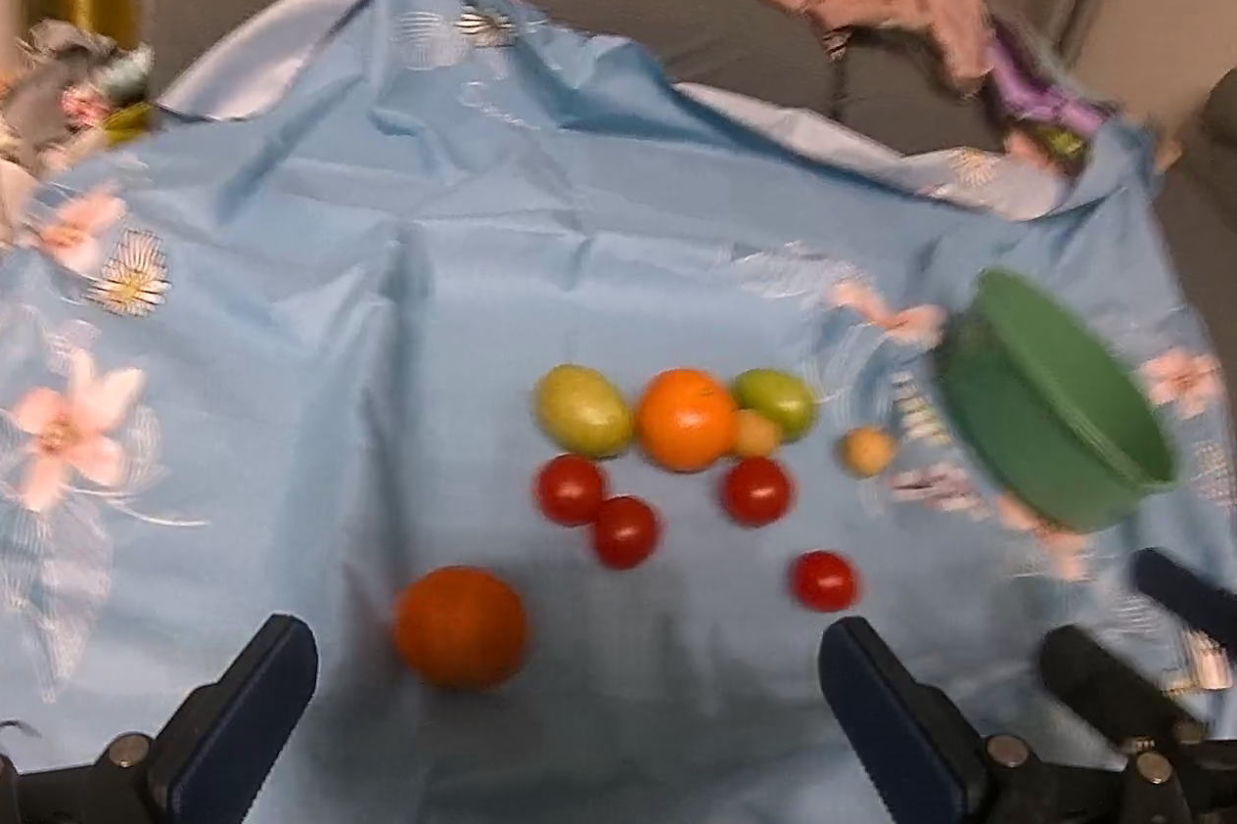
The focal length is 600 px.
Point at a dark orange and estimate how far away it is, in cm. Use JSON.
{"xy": [459, 629], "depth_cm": 16.8}
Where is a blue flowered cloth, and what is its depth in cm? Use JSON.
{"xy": [425, 321], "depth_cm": 30.0}
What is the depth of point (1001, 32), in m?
0.495
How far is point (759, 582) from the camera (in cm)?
23.8
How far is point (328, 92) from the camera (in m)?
0.437
